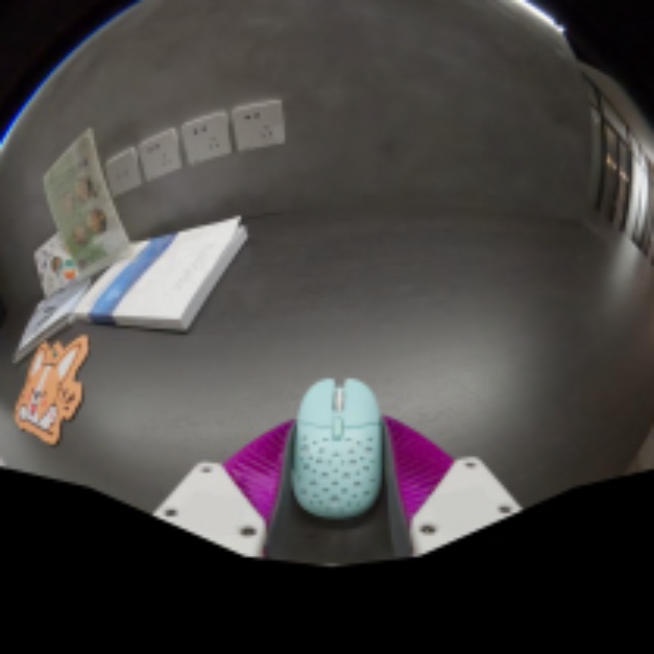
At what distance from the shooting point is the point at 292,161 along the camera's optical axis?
43.4cm

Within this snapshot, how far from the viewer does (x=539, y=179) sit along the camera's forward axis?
1.479 feet

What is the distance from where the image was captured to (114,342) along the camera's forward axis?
0.945ft

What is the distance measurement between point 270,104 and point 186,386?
45.7 centimetres

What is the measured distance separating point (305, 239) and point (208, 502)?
39.9 cm

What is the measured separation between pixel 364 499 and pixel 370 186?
1.702ft

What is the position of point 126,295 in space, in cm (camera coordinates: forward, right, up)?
(32.2, -29.7, 4.3)

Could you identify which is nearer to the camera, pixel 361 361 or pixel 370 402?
pixel 370 402

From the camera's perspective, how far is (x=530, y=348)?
9.09 inches

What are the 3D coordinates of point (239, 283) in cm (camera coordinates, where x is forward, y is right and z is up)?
(34.8, -11.7, 5.8)

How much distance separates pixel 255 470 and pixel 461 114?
630 mm

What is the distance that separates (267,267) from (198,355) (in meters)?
0.161

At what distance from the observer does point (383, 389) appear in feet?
0.729

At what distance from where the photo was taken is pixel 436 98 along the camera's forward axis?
34.9cm

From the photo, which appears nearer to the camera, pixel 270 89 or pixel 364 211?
pixel 270 89

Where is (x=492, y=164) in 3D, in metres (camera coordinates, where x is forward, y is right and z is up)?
(0.441, 0.369, 0.360)

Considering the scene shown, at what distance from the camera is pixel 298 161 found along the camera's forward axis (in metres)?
0.436

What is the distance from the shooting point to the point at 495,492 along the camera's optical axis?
0.222ft

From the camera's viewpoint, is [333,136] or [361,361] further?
[333,136]

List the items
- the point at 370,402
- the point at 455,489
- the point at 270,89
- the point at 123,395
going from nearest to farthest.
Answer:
the point at 455,489
the point at 370,402
the point at 123,395
the point at 270,89

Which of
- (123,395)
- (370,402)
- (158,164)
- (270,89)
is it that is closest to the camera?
(370,402)

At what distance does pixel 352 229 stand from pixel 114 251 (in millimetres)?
485

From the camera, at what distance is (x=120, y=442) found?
188 millimetres
